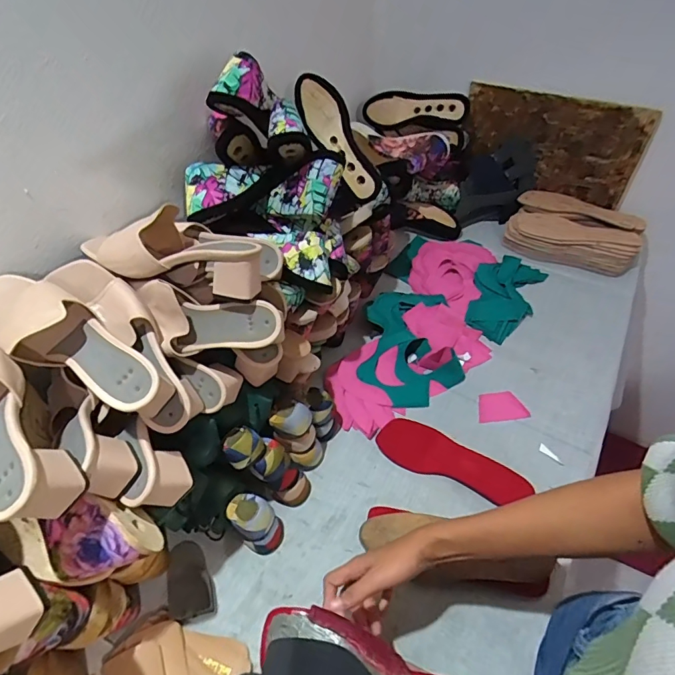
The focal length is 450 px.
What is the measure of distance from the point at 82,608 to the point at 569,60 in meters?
0.98

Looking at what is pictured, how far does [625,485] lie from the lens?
39.3 centimetres

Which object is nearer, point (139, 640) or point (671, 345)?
point (139, 640)

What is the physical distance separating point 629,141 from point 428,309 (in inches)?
19.44

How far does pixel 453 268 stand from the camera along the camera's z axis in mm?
946

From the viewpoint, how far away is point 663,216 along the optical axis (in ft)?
2.98

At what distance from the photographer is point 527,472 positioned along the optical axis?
2.149 ft

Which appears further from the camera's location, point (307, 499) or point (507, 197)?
point (507, 197)

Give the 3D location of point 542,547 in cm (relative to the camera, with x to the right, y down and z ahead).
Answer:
(19.3, 19.7, 42.4)

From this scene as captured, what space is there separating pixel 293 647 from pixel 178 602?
0.21 metres

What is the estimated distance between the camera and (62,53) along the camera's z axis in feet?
1.66

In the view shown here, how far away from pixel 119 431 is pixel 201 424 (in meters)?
0.10

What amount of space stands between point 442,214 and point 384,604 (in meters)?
0.80

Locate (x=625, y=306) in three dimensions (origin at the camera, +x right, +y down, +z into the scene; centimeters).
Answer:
(54.8, -5.9, 85.7)

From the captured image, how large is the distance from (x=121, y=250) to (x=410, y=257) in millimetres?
673

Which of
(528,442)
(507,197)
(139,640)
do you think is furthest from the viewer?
(507,197)

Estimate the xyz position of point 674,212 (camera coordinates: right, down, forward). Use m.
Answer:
(0.665, -0.246, 0.890)

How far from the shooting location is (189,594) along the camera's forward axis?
0.58 metres

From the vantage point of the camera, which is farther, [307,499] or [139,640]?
[307,499]

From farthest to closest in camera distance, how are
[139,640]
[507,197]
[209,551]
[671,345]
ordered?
[671,345] → [507,197] → [209,551] → [139,640]

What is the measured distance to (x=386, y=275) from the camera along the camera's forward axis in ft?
3.17

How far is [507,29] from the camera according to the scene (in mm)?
689

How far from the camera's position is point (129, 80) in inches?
23.55
